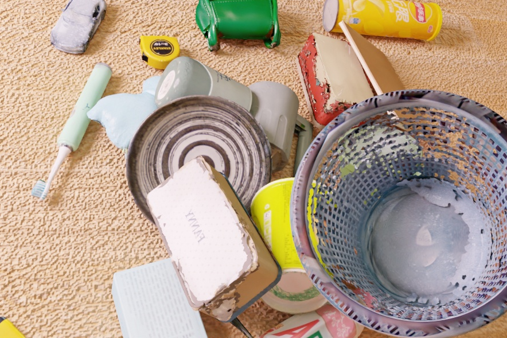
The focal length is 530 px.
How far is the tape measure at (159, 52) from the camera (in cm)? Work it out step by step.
Opposite edges: (140, 50), (180, 50)
Real span ≈ 6.0 cm
Span in the image = 180 − 140 = 40 px
Depth = focal length × real span / span in the image = 530 × 6.0 / 40 = 79.5 cm
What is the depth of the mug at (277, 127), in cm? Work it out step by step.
Opposite edges: (259, 81), (295, 173)
Real span ≈ 13.8 cm
Span in the image = √((295 − 259)² + (173 − 81)²) = 99 px
Depth = focal length × real span / span in the image = 530 × 13.8 / 99 = 73.9 cm
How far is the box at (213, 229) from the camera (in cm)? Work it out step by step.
Opposite edges: (169, 176), (247, 308)
Real span ≈ 16.4 cm
Span in the image = √((247 − 169)² + (308 − 176)²) = 153 px
Depth = focal length × real span / span in the image = 530 × 16.4 / 153 = 56.8 cm
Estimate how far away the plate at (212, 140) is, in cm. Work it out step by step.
Opposite edges: (125, 160), (272, 160)
Real span ≈ 18.2 cm
Span in the image = 272 − 125 = 147 px
Depth = focal length × real span / span in the image = 530 × 18.2 / 147 = 65.6 cm
